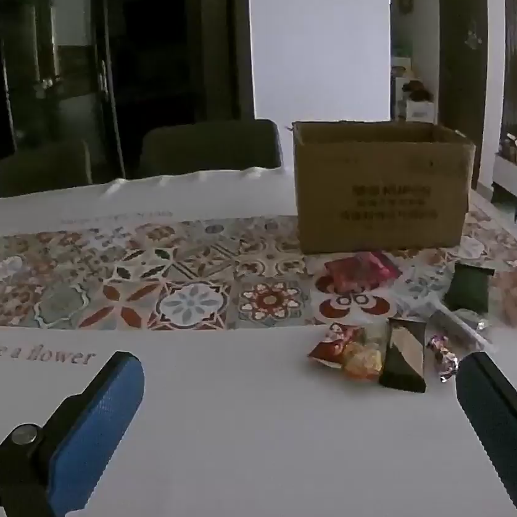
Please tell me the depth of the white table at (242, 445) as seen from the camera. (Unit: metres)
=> 0.252 metres
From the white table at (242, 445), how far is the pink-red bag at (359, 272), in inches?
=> 9.5 inches
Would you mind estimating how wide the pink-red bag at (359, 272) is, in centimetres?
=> 4.5 centimetres
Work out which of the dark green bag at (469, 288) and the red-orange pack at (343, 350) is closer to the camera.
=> the red-orange pack
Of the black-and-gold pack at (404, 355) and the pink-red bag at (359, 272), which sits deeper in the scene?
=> the pink-red bag
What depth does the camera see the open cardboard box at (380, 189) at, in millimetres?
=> 460 millimetres
